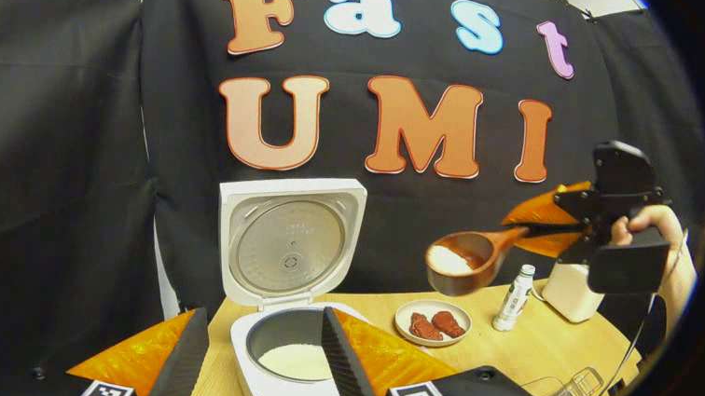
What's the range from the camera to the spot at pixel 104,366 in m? 0.063 meters
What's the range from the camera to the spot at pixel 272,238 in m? 0.423 meters
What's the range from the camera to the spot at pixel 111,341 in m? 0.546 meters
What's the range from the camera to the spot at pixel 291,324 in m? 0.497 meters
